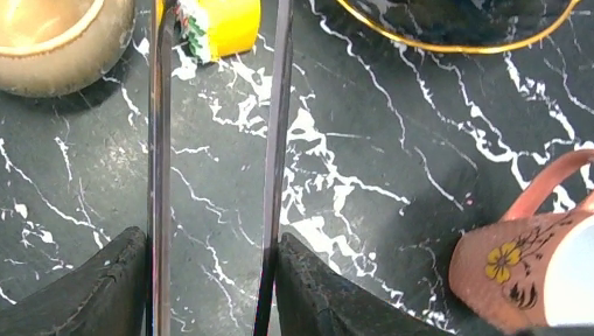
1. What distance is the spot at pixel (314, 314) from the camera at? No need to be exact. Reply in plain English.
By my estimate, the spot at pixel (314, 314) is 90 mm from the camera.
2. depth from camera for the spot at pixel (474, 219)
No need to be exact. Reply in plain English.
The spot at pixel (474, 219) lies at roughly 362 mm from the camera.
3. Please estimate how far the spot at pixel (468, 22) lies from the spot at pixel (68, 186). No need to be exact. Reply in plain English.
The vector from the spot at pixel (468, 22) to the spot at pixel (68, 186) has a length of 285 mm.
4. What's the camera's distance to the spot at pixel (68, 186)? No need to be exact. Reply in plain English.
From the viewpoint of this photo, the spot at pixel (68, 186) is 287 mm away.
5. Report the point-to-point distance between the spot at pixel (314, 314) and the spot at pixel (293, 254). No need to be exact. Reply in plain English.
The segment joining the spot at pixel (314, 314) and the spot at pixel (293, 254) has a length of 33 mm.
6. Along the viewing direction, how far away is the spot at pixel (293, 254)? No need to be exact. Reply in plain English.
The depth at the spot at pixel (293, 254) is 122 mm.
